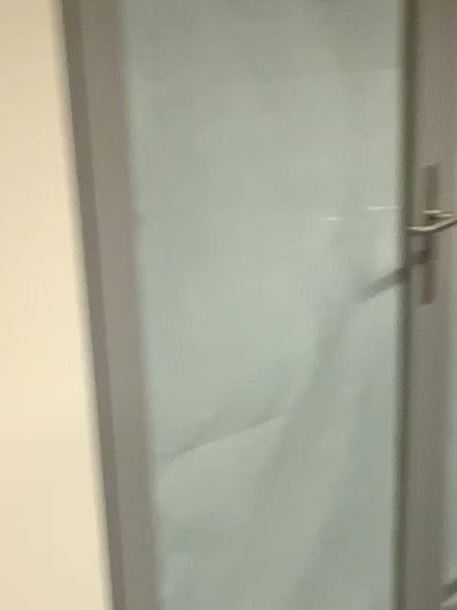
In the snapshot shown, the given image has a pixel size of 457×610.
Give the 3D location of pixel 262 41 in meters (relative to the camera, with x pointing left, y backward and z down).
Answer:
(-0.06, -2.08, -0.44)

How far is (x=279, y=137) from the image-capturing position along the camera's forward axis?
210cm

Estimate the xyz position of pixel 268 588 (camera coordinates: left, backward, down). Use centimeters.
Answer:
(-8, -229, 55)

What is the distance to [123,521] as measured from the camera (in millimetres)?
1867

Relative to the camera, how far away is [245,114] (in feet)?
6.70

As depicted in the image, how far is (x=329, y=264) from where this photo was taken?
223 centimetres

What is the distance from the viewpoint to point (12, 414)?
5.39 feet

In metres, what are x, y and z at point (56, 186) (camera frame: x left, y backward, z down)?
(0.24, -1.71, -0.16)

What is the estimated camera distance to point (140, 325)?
1881mm

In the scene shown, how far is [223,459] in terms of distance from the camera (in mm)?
2113

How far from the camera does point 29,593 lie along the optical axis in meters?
1.72

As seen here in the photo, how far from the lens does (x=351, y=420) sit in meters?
2.38
